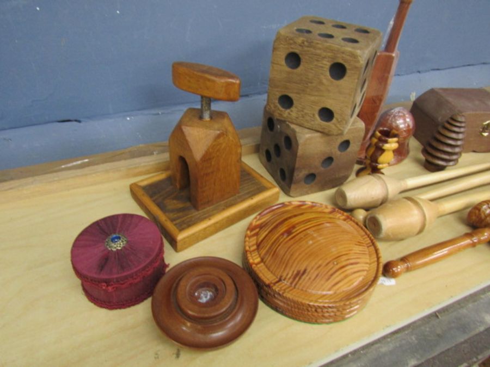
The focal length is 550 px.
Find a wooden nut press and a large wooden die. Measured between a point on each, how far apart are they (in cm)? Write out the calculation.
Wooden nut press: pixel (203, 166), depth ≈ 52.4 cm
Large wooden die: pixel (320, 73), depth ≈ 53.9 cm
Gap across the image ≈ 14.6 cm
Depth gap = 53.9 - 52.4 = 1.5 cm
Distance = √(gap across the image² + depth gap²) = √(14.6² + 1.5²) = 14.7 cm
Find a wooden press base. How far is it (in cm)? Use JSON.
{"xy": [202, 219], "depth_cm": 54.3}
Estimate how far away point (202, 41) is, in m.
0.664
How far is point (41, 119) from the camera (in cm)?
63.8
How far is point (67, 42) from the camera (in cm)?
59.8
